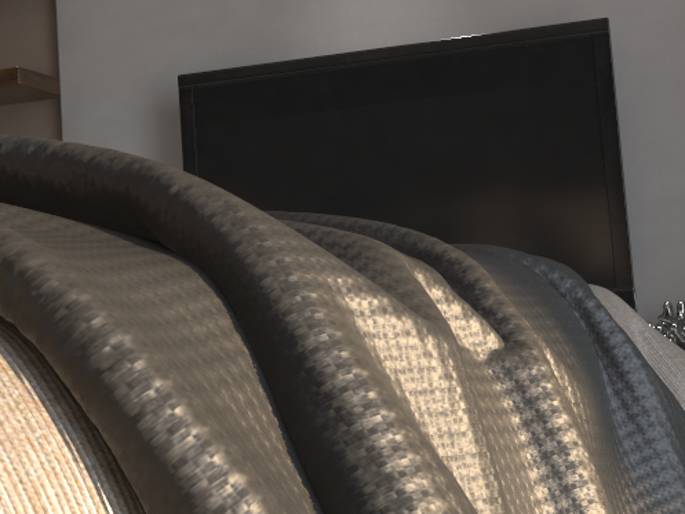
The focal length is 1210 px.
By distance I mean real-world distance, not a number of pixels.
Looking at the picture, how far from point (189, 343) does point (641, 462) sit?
1.30 ft

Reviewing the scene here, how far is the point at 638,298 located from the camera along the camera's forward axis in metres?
2.85

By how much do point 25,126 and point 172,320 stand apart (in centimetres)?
318

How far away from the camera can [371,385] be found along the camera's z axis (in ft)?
1.41

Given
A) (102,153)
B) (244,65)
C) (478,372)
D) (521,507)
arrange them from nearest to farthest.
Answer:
(102,153), (521,507), (478,372), (244,65)

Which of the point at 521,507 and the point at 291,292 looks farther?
the point at 521,507

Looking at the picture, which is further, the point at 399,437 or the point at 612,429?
the point at 612,429

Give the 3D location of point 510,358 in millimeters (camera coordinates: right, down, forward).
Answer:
(81, 49, 585)

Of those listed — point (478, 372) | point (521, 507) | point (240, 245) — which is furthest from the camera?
point (478, 372)

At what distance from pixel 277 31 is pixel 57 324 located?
2.87m

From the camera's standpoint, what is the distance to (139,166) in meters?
0.48

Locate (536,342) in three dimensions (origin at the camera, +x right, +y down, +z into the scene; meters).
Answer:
(0.10, 0.04, 0.60)

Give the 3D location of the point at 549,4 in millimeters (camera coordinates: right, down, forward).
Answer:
(511, -624, 2938)

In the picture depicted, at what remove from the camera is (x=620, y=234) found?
2728 millimetres

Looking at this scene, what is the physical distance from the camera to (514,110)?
282 cm

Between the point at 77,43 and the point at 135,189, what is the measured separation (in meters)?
3.01

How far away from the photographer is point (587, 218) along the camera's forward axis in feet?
9.05

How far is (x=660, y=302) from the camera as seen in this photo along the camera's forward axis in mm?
2835

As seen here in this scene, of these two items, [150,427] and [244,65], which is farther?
[244,65]

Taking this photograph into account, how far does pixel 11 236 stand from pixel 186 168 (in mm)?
2724

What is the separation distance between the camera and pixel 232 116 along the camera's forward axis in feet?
10.0

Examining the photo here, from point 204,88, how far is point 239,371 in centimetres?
272

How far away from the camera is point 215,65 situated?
127 inches
